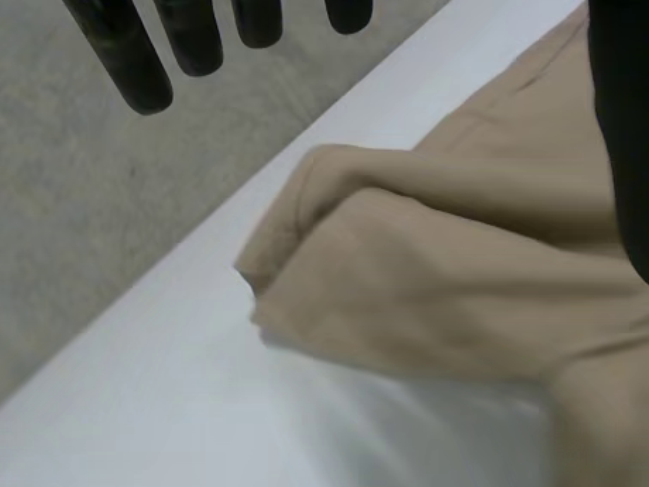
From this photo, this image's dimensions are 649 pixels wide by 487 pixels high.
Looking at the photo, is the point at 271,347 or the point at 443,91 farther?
the point at 443,91

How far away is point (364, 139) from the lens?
0.582 metres

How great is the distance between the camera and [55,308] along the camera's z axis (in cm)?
66.5

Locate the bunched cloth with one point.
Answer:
[471,275]

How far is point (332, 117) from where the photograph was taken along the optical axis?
697 mm

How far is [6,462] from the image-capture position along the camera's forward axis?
0.545 m

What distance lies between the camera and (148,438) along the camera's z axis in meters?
0.421

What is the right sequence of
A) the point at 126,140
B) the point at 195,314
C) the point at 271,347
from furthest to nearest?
1. the point at 126,140
2. the point at 195,314
3. the point at 271,347

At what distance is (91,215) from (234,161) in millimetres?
179

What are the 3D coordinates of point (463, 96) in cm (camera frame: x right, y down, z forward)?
(13.0, -13.8, 50.7)

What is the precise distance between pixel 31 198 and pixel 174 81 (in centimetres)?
20.4

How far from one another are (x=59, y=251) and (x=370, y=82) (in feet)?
1.398

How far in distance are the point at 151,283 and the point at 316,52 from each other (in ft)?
1.158

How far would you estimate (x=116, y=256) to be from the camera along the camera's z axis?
678 mm

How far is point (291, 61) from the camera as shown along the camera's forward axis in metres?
0.701

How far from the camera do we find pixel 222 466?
13.57 inches

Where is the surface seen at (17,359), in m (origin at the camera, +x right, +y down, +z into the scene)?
(-0.353, 0.133, 0.663)
